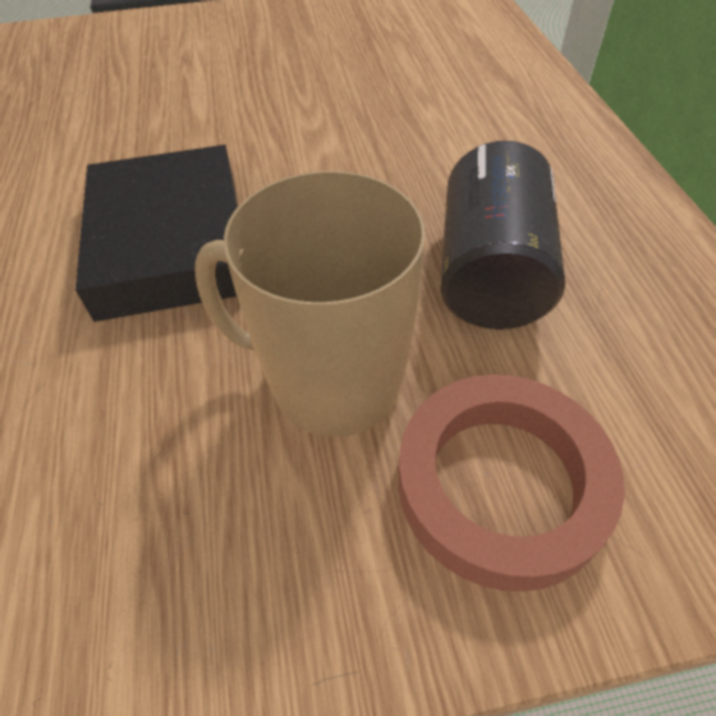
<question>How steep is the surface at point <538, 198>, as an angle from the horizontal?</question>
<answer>about 29°</answer>
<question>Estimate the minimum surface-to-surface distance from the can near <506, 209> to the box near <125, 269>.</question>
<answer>about 13 centimetres</answer>
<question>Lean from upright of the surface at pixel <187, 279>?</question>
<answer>about 0°</answer>
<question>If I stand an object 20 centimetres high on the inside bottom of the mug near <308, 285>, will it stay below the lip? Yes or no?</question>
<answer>no</answer>
